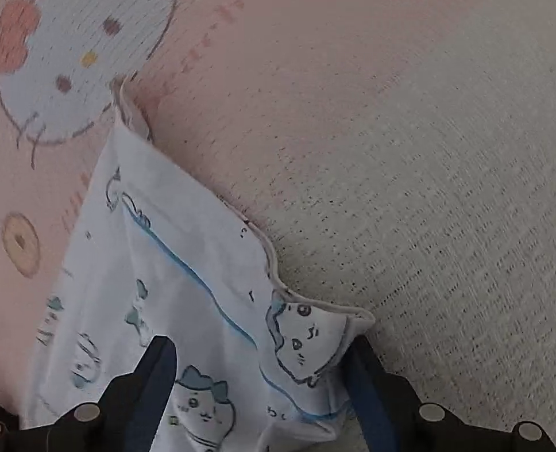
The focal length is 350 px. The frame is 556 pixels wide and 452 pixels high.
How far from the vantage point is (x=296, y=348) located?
10.5cm

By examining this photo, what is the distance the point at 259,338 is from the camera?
0.114 meters

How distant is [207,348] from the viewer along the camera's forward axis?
0.417 feet

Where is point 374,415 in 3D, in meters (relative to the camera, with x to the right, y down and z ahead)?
(0.026, 0.048, 0.080)

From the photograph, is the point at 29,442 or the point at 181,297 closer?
the point at 29,442

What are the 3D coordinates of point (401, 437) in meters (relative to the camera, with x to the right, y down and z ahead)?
(0.028, 0.047, 0.066)

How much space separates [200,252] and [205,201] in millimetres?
20

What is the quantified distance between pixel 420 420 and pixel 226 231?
90 mm

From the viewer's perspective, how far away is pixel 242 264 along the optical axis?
12.4cm

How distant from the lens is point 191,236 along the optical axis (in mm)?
133

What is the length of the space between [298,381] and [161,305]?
0.062 metres

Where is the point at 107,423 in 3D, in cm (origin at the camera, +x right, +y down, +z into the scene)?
(-4.1, 4.7, 6.8)

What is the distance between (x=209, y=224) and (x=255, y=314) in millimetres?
38

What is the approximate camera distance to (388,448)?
68 millimetres

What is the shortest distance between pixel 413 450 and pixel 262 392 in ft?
0.215

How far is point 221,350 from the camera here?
0.416 ft

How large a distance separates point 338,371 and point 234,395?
4.3cm

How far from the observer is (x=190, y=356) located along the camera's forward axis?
12.6 centimetres

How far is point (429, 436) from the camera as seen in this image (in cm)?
6.2
